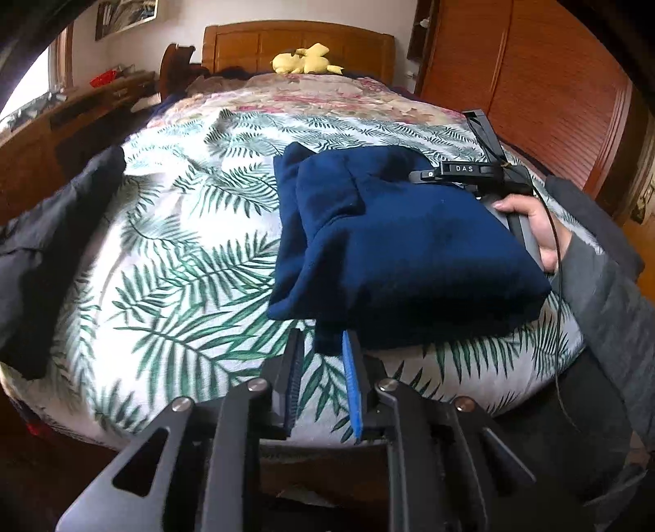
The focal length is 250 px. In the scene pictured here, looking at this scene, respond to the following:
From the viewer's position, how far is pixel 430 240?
0.150 metres

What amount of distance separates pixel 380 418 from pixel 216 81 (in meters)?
1.727

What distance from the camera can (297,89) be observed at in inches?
44.51

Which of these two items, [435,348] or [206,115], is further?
[206,115]

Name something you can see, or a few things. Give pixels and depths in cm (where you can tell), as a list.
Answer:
- wooden headboard (299,45)
- folded navy garment (392,244): 14.4 cm

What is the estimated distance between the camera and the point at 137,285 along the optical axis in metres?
0.174

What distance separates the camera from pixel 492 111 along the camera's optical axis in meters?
0.857

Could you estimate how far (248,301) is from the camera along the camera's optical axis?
0.178 meters

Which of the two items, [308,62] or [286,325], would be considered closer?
[286,325]

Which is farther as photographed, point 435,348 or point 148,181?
point 148,181

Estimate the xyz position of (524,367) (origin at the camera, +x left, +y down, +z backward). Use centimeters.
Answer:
(-19.3, 9.2, -17.3)

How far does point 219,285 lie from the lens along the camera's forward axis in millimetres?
185

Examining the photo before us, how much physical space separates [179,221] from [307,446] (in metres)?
0.250

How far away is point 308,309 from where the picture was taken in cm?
13.5

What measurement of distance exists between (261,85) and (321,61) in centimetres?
50.5

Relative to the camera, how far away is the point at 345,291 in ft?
0.445

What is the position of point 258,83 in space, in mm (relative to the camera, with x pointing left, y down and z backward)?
(395, -1120, -1141)

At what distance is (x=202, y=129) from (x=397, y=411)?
0.653 m
